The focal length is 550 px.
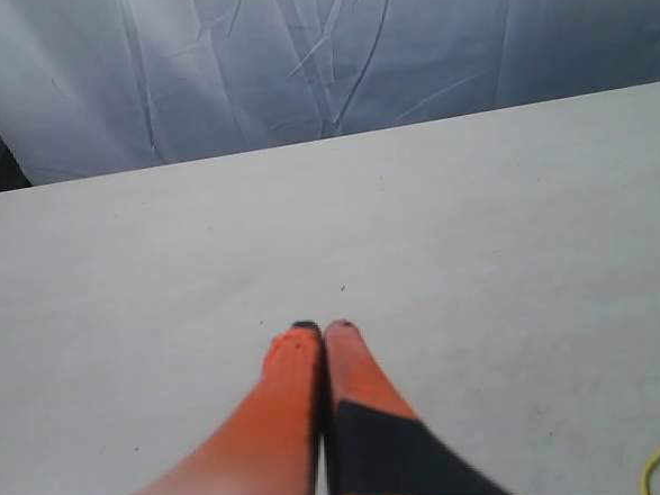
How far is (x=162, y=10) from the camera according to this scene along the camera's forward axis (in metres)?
0.668

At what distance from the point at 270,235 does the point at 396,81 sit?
34.3cm

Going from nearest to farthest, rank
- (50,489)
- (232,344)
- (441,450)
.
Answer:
(441,450)
(50,489)
(232,344)

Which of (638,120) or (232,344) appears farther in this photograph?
(638,120)

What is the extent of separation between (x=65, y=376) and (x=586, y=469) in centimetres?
43.0

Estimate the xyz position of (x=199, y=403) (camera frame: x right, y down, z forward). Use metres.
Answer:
(-0.110, 0.130, 0.474)

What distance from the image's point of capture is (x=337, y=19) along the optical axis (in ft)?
2.340

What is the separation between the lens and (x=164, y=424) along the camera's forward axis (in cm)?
46.4

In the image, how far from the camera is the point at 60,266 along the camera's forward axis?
585 millimetres

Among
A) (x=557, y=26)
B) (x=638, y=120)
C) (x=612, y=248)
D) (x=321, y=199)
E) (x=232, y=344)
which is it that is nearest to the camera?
(x=232, y=344)

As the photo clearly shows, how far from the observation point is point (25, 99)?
706 mm

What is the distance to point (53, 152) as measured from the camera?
76.7cm

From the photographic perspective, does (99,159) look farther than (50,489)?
Yes

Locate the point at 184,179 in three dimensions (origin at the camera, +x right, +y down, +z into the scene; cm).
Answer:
(-17.5, -8.2, 66.1)

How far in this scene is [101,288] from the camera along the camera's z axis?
561 mm

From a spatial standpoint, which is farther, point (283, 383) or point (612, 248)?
point (612, 248)

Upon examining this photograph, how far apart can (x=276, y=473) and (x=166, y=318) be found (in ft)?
1.609

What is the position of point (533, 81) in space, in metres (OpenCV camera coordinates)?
(0.305, -0.249, 0.827)

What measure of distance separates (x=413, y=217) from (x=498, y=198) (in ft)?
0.317

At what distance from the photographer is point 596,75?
838 millimetres

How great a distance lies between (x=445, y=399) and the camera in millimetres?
461

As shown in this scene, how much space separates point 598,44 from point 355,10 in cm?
36.7

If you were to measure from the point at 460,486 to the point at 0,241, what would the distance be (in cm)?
66.8
